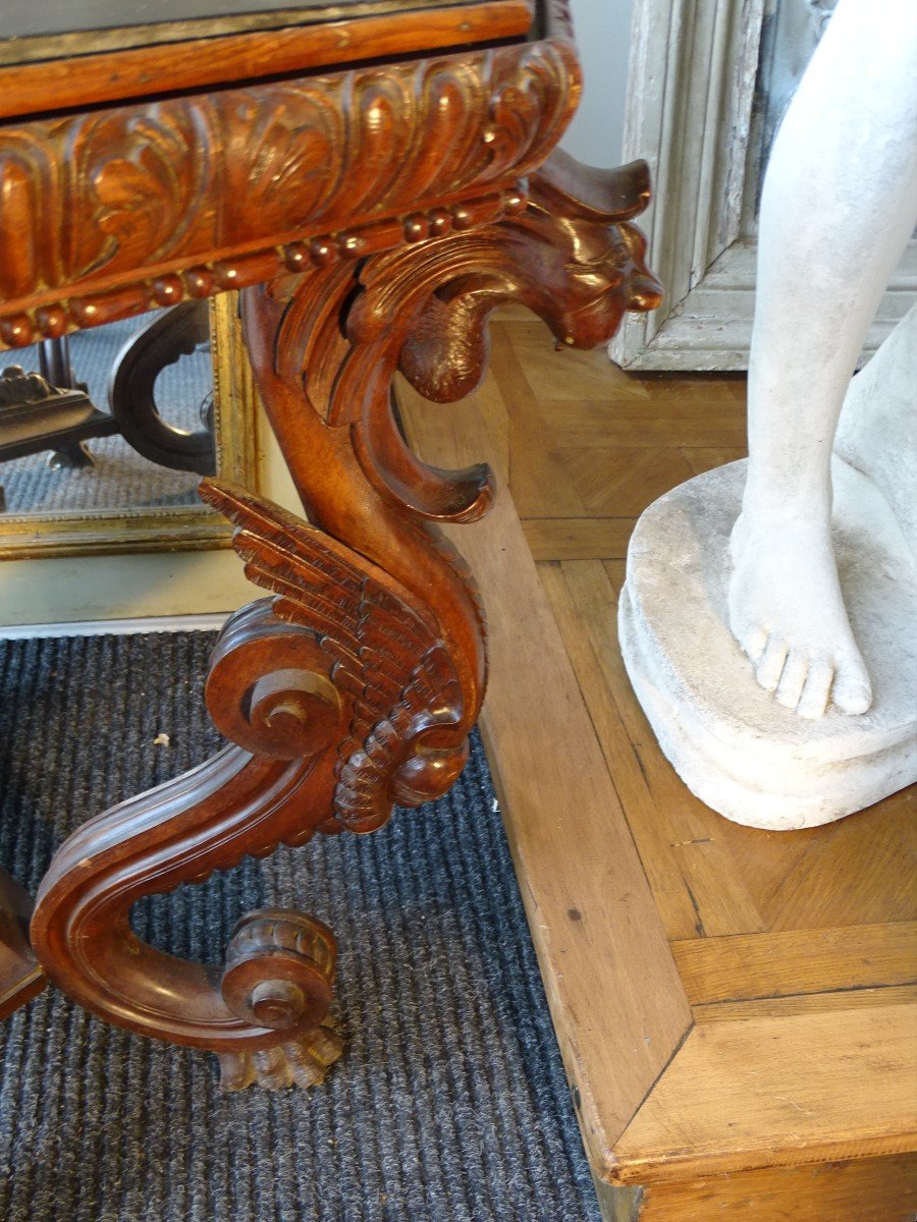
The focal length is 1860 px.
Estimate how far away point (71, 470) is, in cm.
191.2
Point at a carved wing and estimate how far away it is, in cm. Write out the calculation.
Location: (353, 637)
Opposite edges: (230, 484), (423, 796)
Size in pixels = √((423 − 230)² + (796 − 484)²) = 367 px
Actual size ≈ 24.9 cm
Depth = focal length × actual size ÷ size in pixels = 1860 × 24.9 ÷ 367 = 126.2 cm
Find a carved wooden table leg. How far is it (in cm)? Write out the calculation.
Location: (332, 612)
Opposite edges: (164, 1038), (560, 158)
Size in pixels = √((560 − 164)² + (1038 − 158)²) = 965 px
Actual size ≈ 65.1 cm
Depth = focal length × actual size ÷ size in pixels = 1860 × 65.1 ÷ 965 = 125.5 cm
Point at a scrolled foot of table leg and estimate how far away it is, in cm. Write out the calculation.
Location: (283, 1062)
Opposite edges: (220, 1079), (342, 1046)
Size in pixels = √((342 − 220)² + (1079 − 1046)²) = 126 px
Actual size ≈ 10.2 cm
Depth = focal length × actual size ÷ size in pixels = 1860 × 10.2 ÷ 126 = 150.6 cm
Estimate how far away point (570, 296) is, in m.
1.151
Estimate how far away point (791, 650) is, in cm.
158.1
